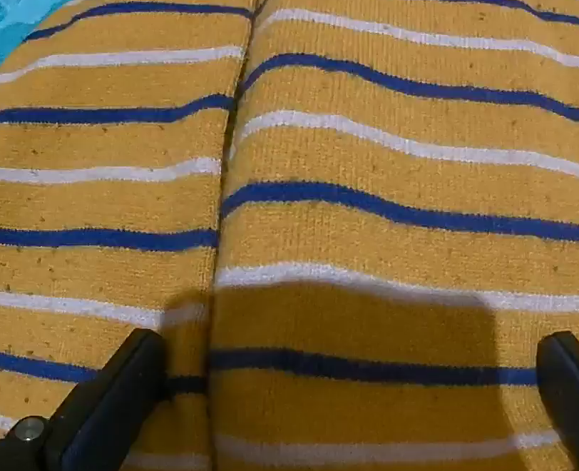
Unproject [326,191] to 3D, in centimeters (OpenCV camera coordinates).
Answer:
(0.9, -1.1, 11.2)

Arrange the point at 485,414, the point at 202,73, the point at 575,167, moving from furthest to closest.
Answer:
the point at 202,73 > the point at 575,167 > the point at 485,414

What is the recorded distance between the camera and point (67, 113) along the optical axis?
0.138 metres

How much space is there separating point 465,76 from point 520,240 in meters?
0.057

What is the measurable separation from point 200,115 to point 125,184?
0.032 m

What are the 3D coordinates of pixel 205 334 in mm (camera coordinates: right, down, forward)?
(-22, 26, 113)

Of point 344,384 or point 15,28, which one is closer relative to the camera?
point 344,384

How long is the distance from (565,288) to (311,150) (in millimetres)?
81

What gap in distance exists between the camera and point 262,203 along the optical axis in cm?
11.3

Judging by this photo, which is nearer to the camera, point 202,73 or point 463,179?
point 463,179

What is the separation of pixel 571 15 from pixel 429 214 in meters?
0.116

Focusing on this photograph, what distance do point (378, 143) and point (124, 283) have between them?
0.082 m

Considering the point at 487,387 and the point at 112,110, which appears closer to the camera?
the point at 487,387

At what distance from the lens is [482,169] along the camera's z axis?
0.381 feet

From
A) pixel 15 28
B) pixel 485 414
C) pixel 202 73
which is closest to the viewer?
pixel 485 414

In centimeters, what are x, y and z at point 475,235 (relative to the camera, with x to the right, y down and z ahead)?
(5.0, 0.0, 11.1)

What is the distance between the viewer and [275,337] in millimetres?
102

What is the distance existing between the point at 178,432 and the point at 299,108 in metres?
0.093

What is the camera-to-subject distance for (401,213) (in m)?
0.112

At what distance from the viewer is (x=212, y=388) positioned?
0.105m

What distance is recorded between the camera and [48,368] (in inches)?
4.52

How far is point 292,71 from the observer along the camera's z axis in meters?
0.123

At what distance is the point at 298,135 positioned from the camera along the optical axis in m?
0.116
